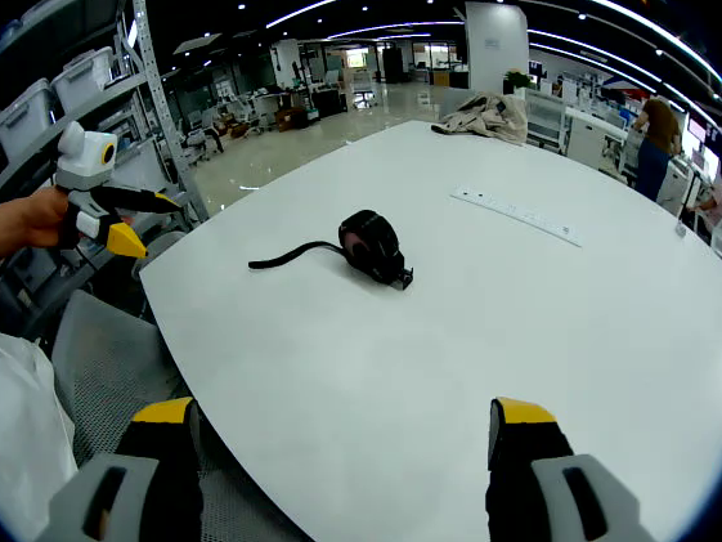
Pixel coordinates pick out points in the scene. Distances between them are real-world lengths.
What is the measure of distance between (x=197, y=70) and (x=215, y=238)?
6.53m

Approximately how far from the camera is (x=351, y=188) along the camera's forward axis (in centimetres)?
60.5

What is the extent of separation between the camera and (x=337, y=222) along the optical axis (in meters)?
0.51

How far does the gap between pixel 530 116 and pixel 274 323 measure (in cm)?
323.0

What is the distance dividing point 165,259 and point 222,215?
0.18m

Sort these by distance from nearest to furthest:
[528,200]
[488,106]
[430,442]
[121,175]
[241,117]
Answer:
[430,442], [528,200], [121,175], [488,106], [241,117]

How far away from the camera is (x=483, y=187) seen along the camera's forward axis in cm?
56.5

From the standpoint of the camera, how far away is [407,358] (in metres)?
0.29

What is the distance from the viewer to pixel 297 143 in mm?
3446

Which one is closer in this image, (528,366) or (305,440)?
(305,440)

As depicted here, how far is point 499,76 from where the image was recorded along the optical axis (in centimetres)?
369.6

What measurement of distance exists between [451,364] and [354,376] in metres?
0.11

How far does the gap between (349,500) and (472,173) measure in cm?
70.0

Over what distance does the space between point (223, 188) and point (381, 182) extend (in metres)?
2.66

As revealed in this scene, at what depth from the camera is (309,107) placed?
14.081ft

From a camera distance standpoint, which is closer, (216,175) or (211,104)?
(216,175)

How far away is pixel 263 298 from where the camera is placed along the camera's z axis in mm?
381

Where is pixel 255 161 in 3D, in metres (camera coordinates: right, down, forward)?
(-1.342, -1.421, 3.127)

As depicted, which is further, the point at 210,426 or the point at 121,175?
the point at 121,175

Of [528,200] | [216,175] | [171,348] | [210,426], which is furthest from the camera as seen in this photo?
[216,175]

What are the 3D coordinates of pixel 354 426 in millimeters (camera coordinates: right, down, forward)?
(-5, 155, 240)

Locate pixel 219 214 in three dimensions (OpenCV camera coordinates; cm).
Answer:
(-35.0, -14.3, 60.3)

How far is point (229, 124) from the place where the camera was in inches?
171.58
